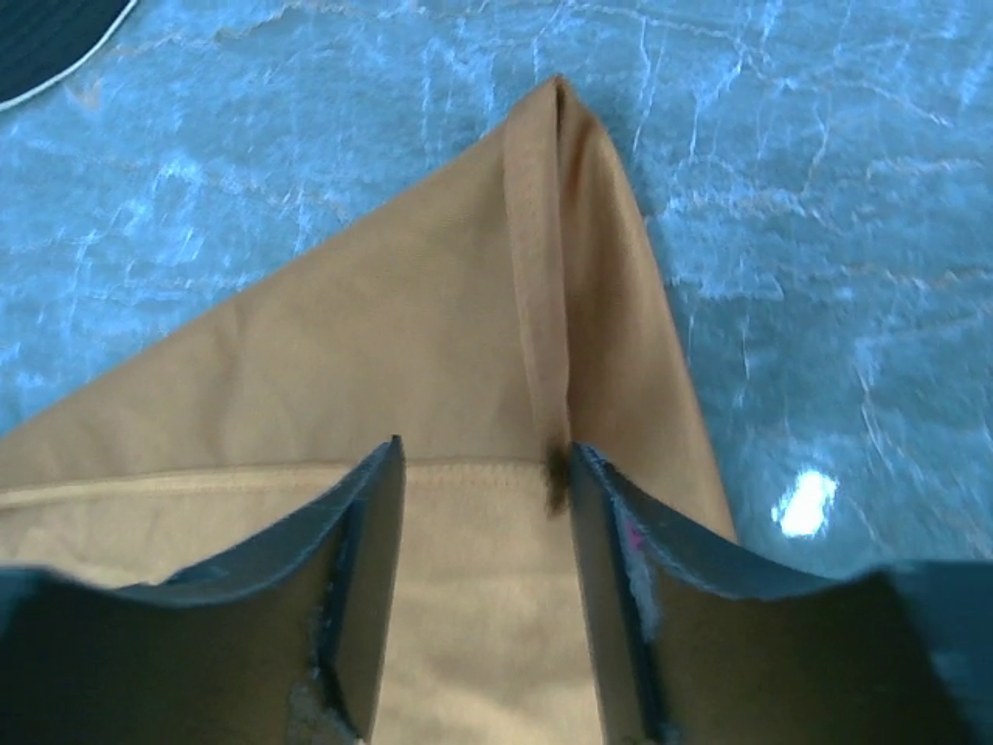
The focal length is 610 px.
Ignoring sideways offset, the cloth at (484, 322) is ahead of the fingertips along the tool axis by 4.9 cm.
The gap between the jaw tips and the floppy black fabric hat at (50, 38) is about 24.3 cm.
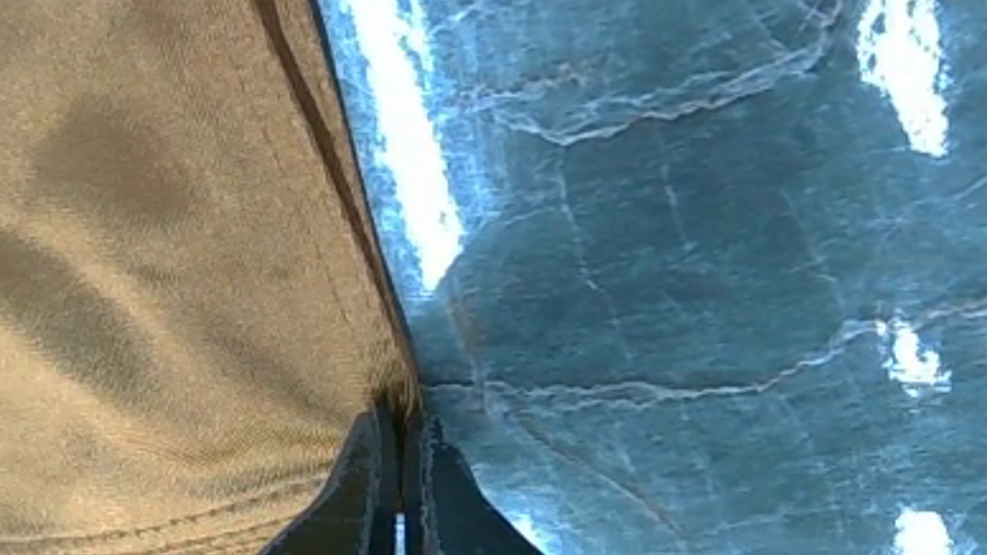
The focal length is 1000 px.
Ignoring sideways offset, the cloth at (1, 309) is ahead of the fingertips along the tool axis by 2.2 cm.
